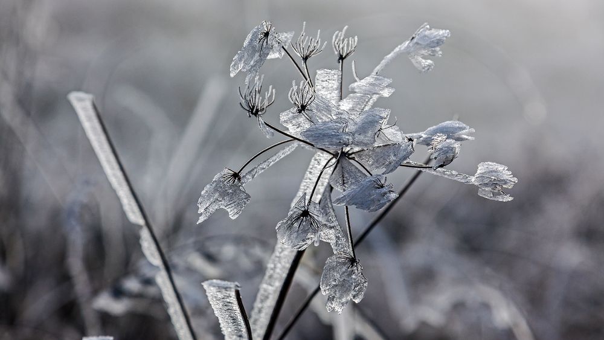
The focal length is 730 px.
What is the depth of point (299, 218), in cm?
22.9
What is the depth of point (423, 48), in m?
0.265
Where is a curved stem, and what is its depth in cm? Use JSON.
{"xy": [298, 139], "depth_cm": 24.4}
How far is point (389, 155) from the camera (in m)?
0.237
